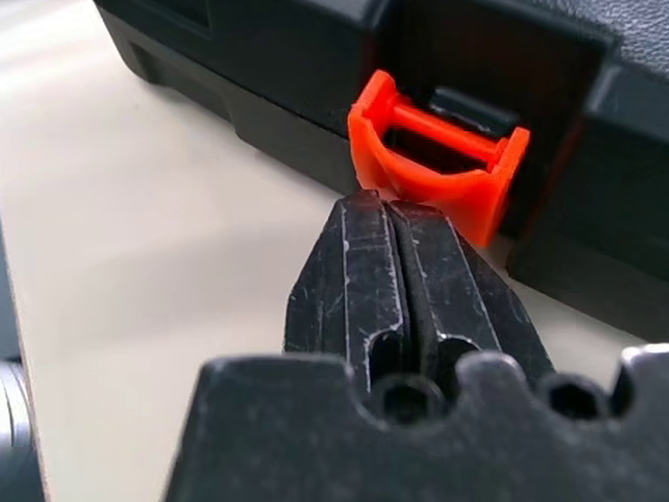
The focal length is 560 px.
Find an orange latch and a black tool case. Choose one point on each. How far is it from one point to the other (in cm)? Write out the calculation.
Orange latch: pixel (471, 195), depth: about 9.9 cm
Black tool case: pixel (609, 4), depth: about 9.4 cm
Difference in the image plane: about 4.0 cm
Depth difference = 9.9 - 9.4 = 0.5 cm
Total distance = sqrt(difference in the image plane^2 + depth difference^2) = sqrt(4.0^2 + 0.5^2) = 4.0 cm
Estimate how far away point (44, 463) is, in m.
0.099
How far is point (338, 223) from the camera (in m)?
0.088
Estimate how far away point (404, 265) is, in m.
0.078
